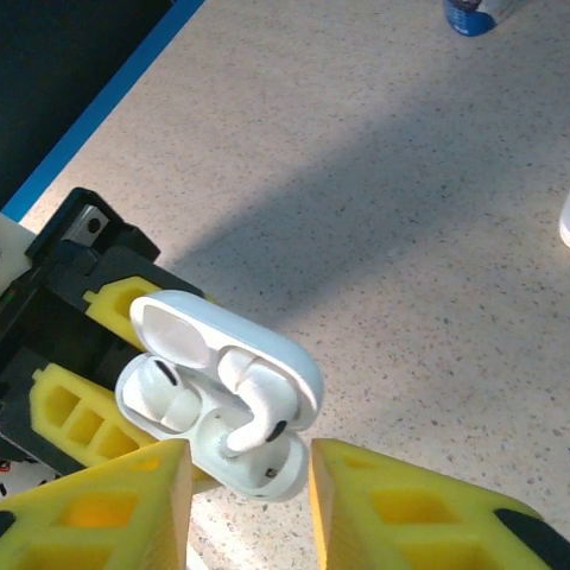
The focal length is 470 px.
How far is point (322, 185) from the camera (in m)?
0.440
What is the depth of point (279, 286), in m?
0.415
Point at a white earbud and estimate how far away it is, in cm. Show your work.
Pixel: (158, 394)
Opposite edges: (135, 377), (198, 413)
Apparent span = √((198 - 135)² + (413 - 377)²) = 73 px
Actual span ≈ 2.0 cm
Distance = focal length × actual span / apparent span = 470 × 2.0 / 73 = 12.9 cm
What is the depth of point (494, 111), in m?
0.393
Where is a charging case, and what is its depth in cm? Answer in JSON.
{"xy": [187, 331], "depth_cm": 12.4}
